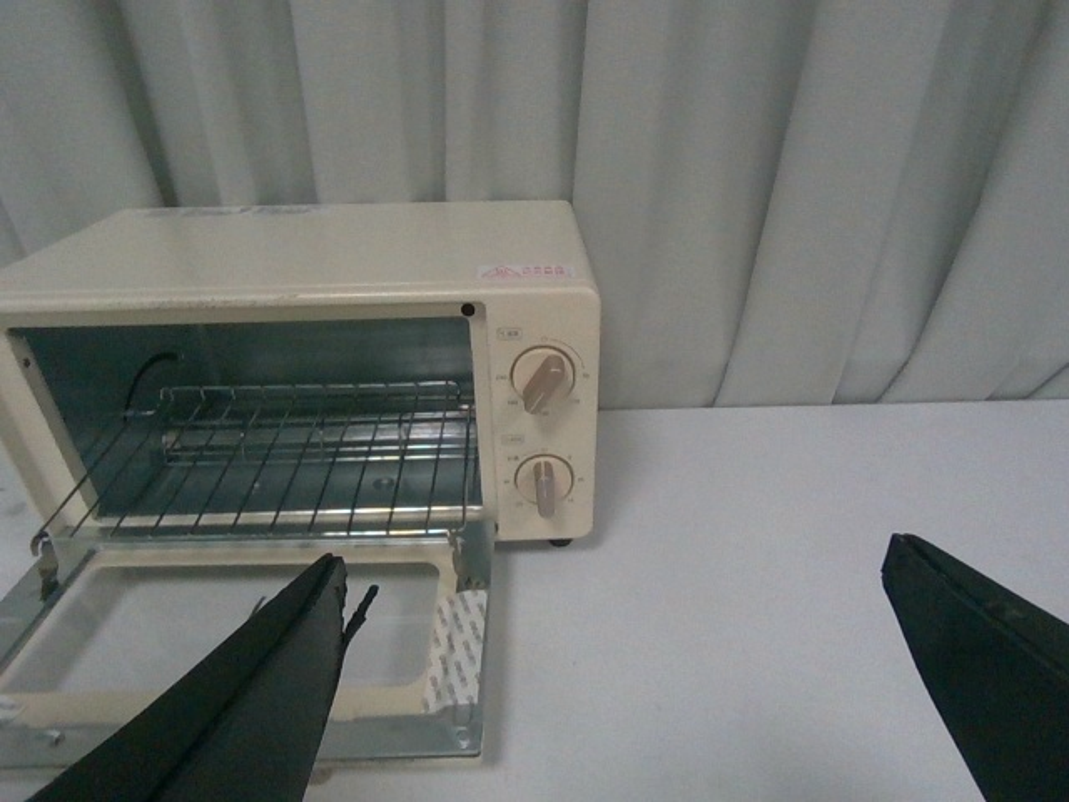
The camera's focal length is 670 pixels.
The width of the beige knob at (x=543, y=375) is 0.032 m.
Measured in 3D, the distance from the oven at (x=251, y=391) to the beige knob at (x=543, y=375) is 0.275 m.
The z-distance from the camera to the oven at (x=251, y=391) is 0.508 m.
